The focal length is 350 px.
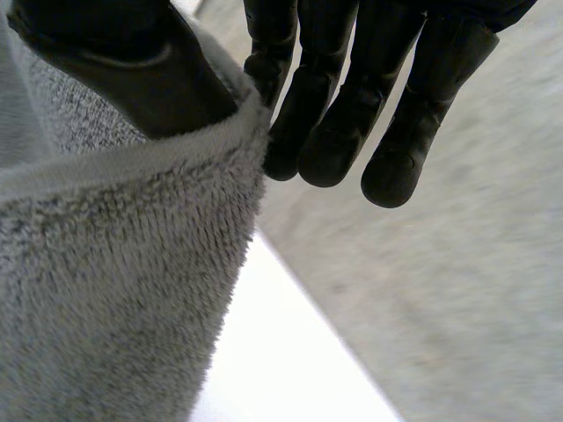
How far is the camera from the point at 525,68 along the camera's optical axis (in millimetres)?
551

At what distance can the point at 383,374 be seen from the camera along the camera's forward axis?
68.3 cm

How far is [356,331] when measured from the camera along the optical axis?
2.331 ft

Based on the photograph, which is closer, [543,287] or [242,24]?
[543,287]

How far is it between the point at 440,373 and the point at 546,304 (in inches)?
8.43

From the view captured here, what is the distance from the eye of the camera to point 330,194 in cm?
73.7

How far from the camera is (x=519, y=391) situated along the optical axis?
564 millimetres

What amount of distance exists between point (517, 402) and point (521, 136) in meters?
0.44

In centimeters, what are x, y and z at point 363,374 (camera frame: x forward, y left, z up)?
(69.0, -17.1, -33.4)

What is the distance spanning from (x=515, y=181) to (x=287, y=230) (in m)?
0.45

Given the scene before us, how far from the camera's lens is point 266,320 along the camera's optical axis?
2.069ft

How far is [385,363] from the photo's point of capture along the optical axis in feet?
2.23

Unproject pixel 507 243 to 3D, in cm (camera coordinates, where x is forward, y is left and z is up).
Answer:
(56.9, -37.9, -5.8)

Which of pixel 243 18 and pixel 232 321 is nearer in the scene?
pixel 232 321

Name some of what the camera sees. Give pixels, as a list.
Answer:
- towel (115,291)

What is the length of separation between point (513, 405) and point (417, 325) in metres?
0.18

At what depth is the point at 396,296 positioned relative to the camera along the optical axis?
0.67 metres
